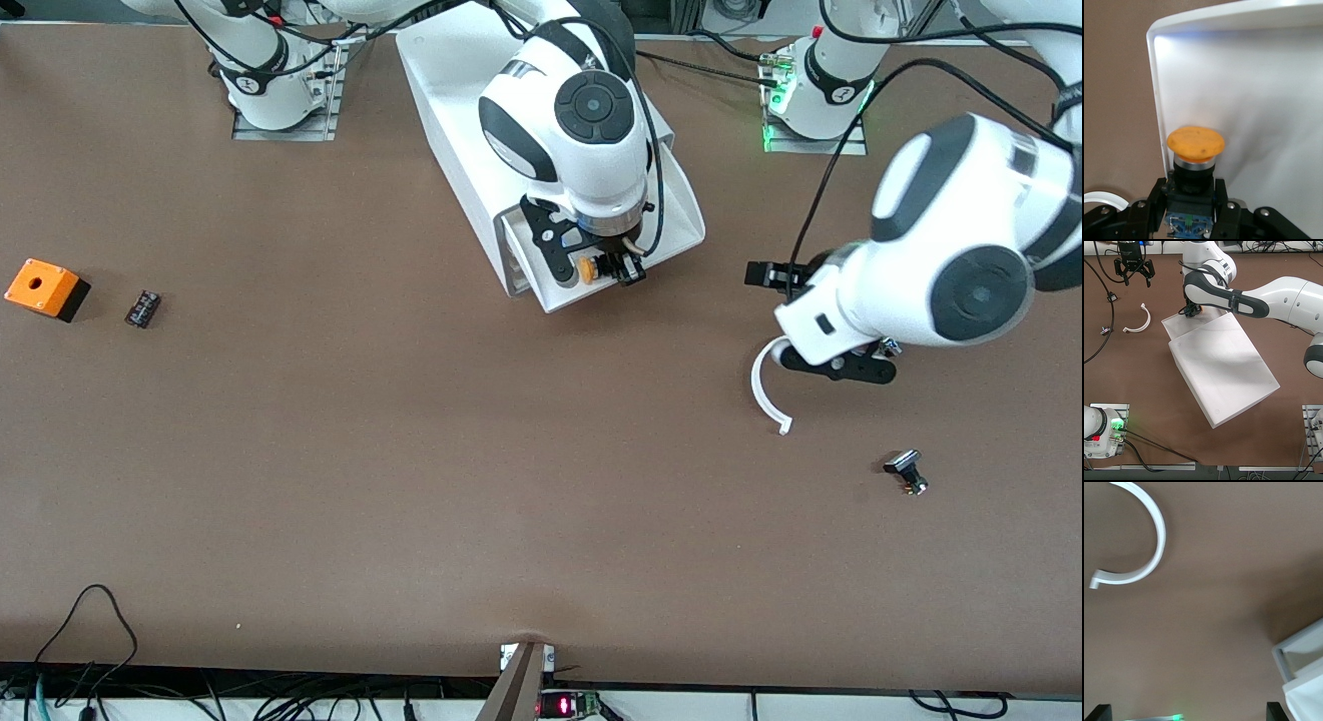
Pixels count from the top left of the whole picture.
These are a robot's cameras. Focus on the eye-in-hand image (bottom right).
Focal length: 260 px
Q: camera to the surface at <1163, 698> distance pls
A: Seen from the camera, the surface at <1163, 698> lies at a depth of 60.5 centimetres.
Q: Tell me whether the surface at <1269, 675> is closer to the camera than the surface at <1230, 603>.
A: no
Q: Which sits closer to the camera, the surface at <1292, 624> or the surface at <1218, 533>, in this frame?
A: Of the two, the surface at <1292, 624> and the surface at <1218, 533>, the one nearest the camera is the surface at <1218, 533>.
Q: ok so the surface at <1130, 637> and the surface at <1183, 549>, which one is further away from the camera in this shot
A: For the surface at <1130, 637> versus the surface at <1183, 549>, the deeper object is the surface at <1130, 637>.
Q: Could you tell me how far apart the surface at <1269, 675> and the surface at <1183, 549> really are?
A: Measured point to point, the surface at <1269, 675> and the surface at <1183, 549> are 34.5 centimetres apart.
